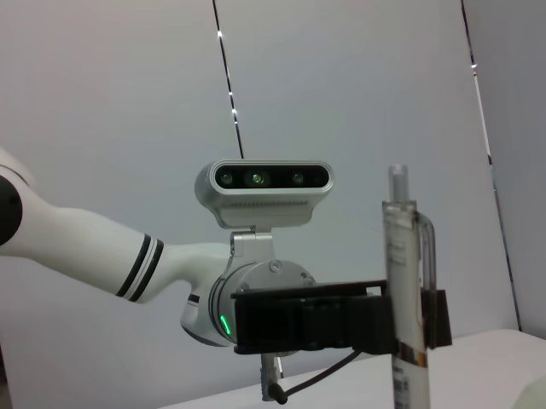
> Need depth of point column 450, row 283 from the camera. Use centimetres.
about 86.1 centimetres
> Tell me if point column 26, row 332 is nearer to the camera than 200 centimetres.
yes
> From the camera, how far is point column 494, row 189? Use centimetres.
about 86.9 centimetres
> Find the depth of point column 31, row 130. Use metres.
about 0.781 metres
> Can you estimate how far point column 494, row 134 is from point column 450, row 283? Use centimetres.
about 25.4 centimetres
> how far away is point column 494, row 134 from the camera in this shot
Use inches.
about 33.2 inches
